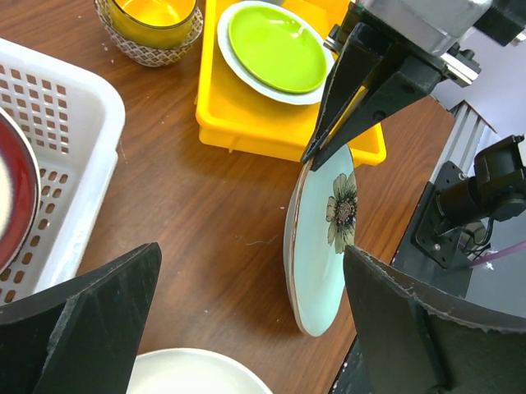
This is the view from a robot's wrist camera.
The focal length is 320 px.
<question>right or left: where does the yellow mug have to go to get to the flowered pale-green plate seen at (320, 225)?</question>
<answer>right</answer>
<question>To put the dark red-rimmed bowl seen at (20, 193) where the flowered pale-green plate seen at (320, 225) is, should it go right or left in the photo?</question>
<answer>right</answer>
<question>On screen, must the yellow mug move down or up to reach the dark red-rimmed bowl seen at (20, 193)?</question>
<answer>down</answer>
